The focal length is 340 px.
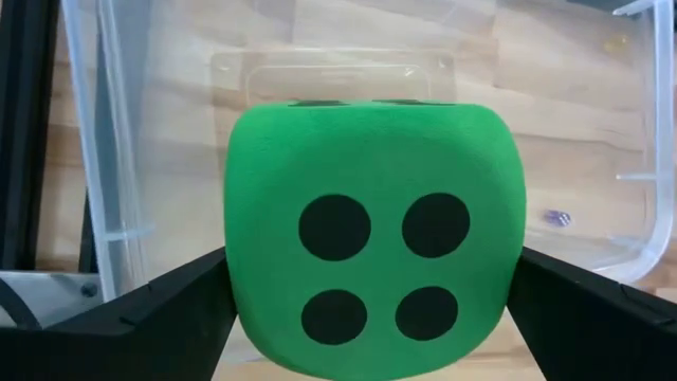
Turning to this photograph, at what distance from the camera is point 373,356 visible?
0.293 ft

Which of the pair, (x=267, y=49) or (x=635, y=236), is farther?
(x=635, y=236)

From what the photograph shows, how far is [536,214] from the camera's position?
0.328m

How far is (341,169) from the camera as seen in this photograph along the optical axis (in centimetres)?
7.7

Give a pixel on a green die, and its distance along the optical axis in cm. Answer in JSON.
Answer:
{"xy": [372, 232], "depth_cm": 8.1}

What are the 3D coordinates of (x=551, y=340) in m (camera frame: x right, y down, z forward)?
(0.050, 0.035, 0.081)

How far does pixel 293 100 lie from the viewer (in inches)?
10.67

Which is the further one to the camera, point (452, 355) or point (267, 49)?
point (267, 49)

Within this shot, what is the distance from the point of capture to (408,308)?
87 millimetres

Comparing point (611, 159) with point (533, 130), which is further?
point (611, 159)

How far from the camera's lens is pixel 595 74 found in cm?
33.6

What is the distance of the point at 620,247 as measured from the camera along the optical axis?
0.357m

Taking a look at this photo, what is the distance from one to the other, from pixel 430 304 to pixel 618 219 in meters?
0.377

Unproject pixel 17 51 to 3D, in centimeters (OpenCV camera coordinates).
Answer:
(-20.3, -8.9, 21.3)

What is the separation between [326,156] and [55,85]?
25.3 cm

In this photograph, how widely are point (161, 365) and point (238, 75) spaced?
0.773 ft

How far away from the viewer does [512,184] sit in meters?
0.082

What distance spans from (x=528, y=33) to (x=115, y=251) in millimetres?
389
